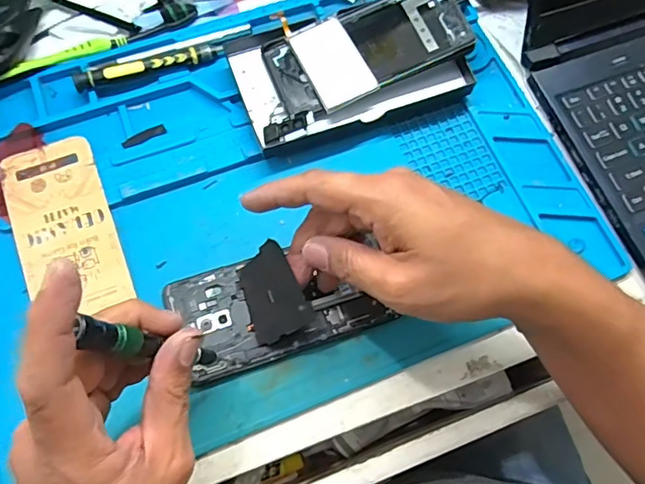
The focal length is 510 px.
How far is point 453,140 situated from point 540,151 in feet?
0.23

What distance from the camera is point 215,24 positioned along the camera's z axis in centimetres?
43.4

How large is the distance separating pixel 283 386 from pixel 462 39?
0.29 m

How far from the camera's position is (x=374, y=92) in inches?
15.58

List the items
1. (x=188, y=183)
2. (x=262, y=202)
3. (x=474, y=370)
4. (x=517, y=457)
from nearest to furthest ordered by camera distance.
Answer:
(x=262, y=202), (x=474, y=370), (x=188, y=183), (x=517, y=457)

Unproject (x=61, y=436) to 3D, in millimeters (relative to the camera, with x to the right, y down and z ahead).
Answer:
(-109, 81, 216)

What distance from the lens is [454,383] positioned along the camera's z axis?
0.35 metres

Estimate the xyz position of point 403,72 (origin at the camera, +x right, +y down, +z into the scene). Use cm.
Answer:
(6.4, -13.4, 40.4)

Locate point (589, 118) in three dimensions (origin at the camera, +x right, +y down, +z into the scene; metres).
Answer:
(0.210, -0.097, 0.402)

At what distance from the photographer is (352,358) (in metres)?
0.35

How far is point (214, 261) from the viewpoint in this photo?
37.0cm

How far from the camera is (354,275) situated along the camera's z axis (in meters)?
0.28

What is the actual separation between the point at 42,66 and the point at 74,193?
117 millimetres

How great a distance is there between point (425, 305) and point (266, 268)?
0.12 meters

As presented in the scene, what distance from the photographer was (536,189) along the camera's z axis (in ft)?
1.29

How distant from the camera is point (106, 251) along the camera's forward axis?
370mm

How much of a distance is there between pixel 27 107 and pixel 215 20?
167 mm

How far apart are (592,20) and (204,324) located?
389 millimetres

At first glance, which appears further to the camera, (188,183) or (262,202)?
(188,183)

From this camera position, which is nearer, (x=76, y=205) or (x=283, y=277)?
(x=283, y=277)

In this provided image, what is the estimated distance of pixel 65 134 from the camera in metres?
0.40

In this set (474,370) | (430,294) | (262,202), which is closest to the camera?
(430,294)

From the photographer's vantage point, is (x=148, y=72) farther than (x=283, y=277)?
Yes
